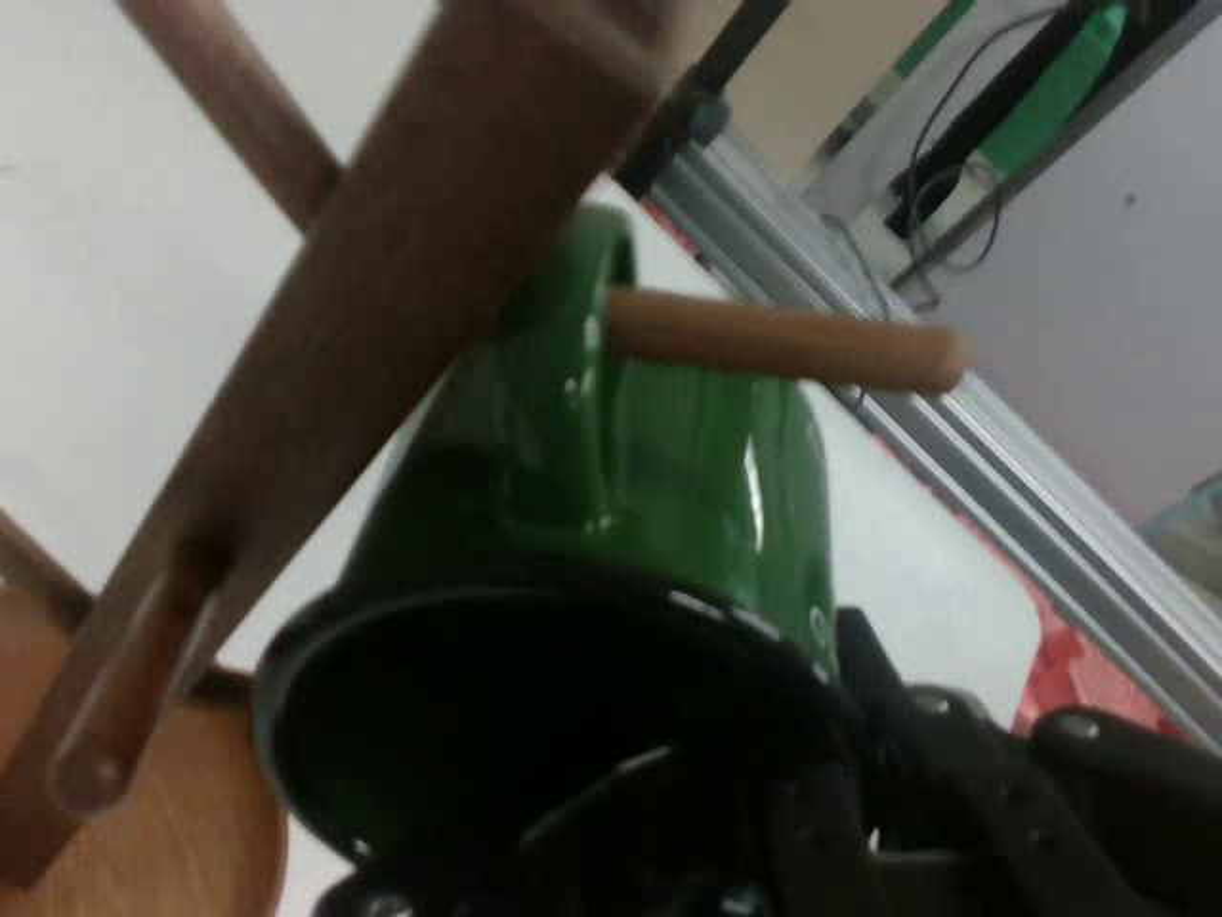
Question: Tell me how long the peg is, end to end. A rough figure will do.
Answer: around 42 millimeters

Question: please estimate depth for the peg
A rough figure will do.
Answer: around 136 millimeters

